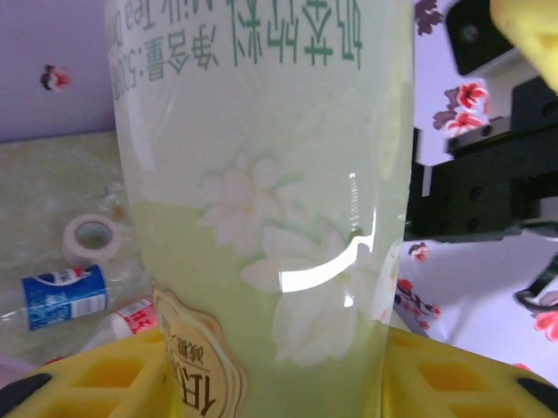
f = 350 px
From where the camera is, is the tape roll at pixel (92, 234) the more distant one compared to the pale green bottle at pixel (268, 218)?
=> Yes
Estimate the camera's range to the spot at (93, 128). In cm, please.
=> Roughly 60.2 centimeters
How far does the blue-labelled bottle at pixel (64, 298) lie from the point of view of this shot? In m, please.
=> Roughly 0.371 meters
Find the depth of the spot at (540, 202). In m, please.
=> Roughly 0.145 meters
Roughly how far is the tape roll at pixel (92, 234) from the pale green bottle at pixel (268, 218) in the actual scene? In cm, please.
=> Roughly 46.7 centimeters
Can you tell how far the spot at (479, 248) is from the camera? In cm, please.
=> Roughly 62.7 centimeters
